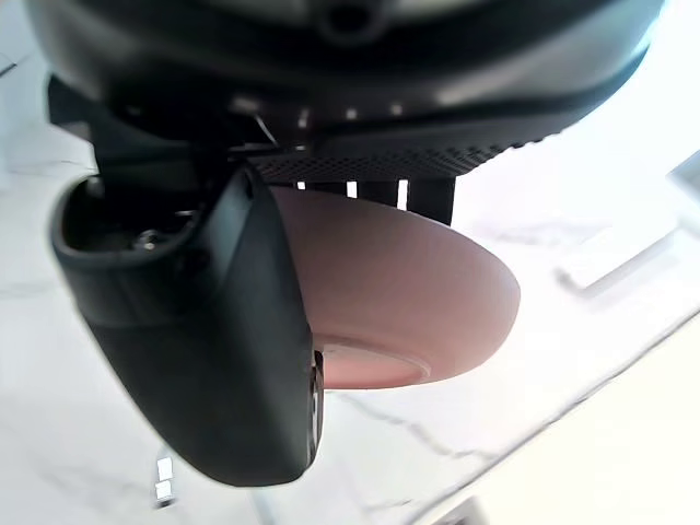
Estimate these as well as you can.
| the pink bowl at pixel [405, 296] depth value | 82 millimetres. |
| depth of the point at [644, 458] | 330 millimetres. |
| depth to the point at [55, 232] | 44 millimetres. |
